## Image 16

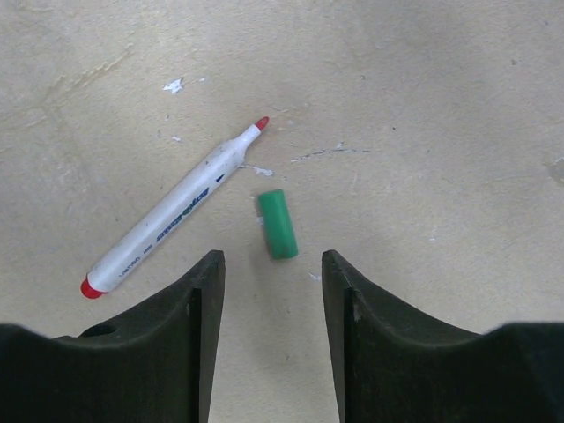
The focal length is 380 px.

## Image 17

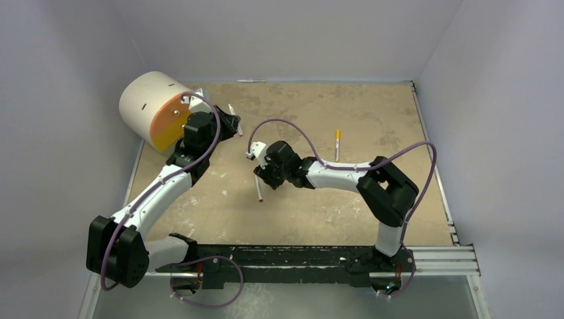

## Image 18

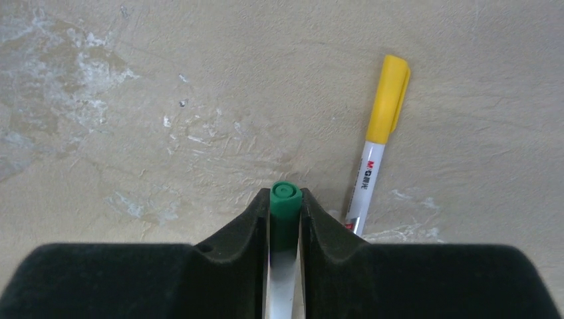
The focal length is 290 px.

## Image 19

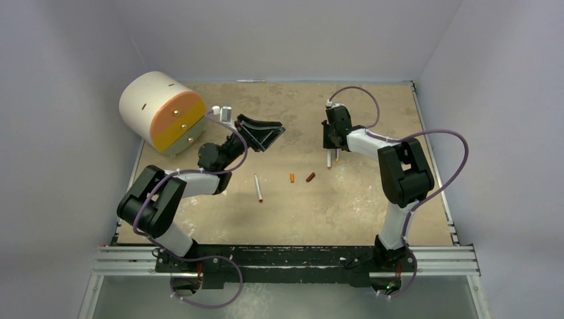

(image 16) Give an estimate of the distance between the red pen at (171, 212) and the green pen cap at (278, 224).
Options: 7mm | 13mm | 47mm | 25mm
47mm

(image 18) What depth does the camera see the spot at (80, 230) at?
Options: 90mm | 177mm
177mm

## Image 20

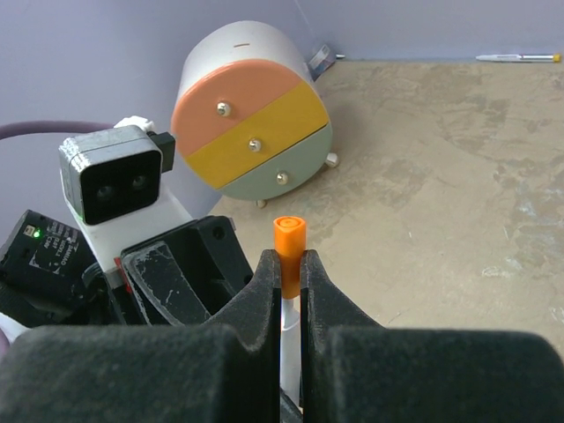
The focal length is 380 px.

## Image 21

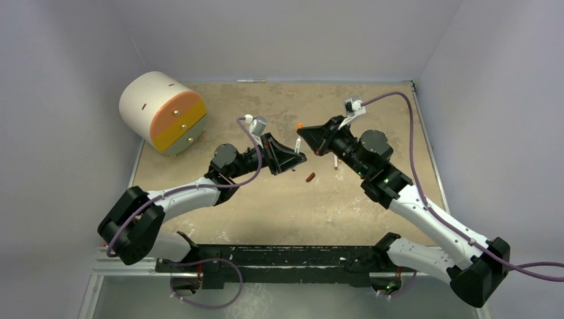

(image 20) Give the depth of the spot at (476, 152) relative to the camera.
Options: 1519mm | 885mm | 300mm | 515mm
515mm

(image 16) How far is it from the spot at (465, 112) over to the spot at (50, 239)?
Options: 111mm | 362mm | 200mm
200mm

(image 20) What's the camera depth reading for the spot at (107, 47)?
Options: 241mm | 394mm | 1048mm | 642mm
642mm

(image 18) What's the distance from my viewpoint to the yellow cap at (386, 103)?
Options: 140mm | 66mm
140mm

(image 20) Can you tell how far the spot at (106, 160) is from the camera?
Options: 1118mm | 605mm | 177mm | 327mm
177mm

